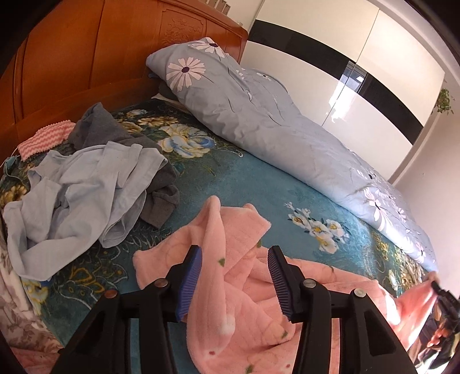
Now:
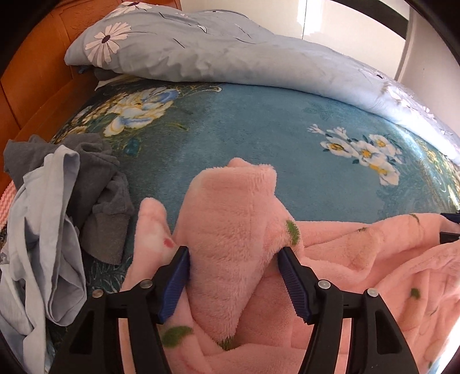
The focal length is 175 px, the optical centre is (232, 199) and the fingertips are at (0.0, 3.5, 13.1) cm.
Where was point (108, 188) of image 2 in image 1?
[168, 187]
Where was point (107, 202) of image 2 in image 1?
[168, 195]
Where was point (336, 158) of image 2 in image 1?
[294, 226]
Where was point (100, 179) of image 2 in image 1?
[167, 181]
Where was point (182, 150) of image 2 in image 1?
[209, 187]
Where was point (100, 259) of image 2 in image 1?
[147, 221]
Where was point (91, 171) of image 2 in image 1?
[165, 173]
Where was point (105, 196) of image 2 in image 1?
[164, 190]
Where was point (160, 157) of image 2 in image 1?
[196, 185]
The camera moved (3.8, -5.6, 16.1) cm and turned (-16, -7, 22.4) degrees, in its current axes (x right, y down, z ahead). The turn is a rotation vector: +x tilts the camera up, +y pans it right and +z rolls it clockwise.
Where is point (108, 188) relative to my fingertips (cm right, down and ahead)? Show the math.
Same point in image 1: (168, 187)
Lens distortion: too large to triangulate
Depth ≈ 15.7 cm
Right of the camera ≈ -13.6 cm
Down from the camera ≈ -1.2 cm
From the fingertips = (right, down, depth) - fingertips = (-13.6, -1.2, 15.7) - (0.0, 3.5, 13.1) = (-13.6, -4.7, 2.6) cm
Between the fingers? no
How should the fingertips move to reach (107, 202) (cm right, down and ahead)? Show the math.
Same point in image 1: (168, 195)
Lens distortion: too large to triangulate
Depth ≈ 15.0 cm
Right of the camera ≈ -13.0 cm
Down from the camera ≈ 0.4 cm
From the fingertips = (right, down, depth) - fingertips = (-13.0, 0.4, 15.0) - (0.0, 3.5, 13.1) = (-13.0, -3.1, 1.9) cm
Between the fingers? no
